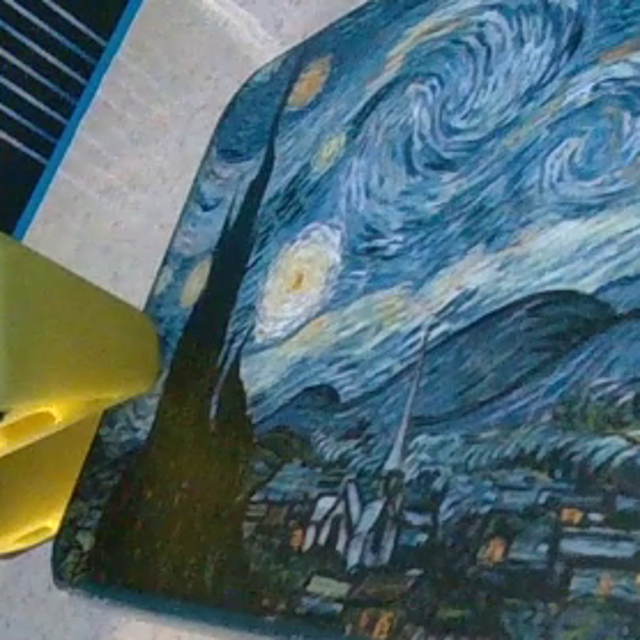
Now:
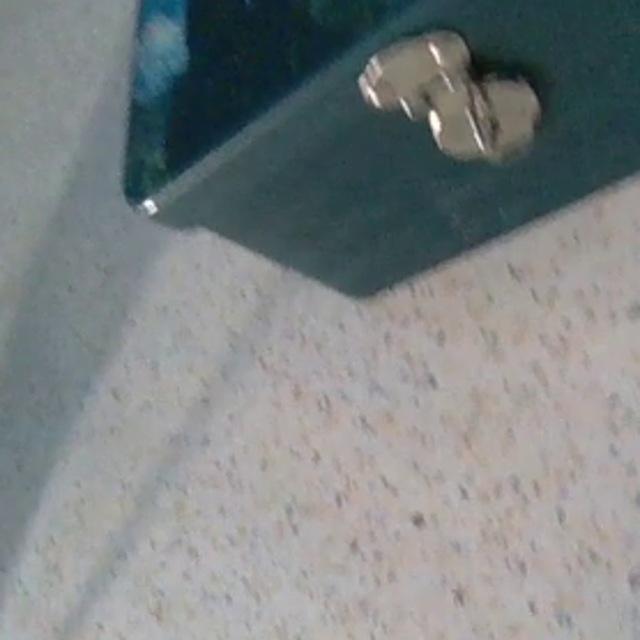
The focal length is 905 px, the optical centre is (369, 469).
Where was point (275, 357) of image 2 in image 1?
out of view
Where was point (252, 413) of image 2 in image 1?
out of view
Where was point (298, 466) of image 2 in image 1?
out of view
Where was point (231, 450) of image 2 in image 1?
out of view
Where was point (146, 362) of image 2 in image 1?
out of view
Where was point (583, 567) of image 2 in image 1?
out of view
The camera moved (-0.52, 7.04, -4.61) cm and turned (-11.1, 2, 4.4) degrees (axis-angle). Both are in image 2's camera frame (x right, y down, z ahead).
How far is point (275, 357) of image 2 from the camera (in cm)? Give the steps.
Match in image 1: out of view, so can't triangulate
Depth by eye ≈ 28.8 cm
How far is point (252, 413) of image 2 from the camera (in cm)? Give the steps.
Match in image 1: out of view, so can't triangulate
Depth by eye ≈ 29.0 cm
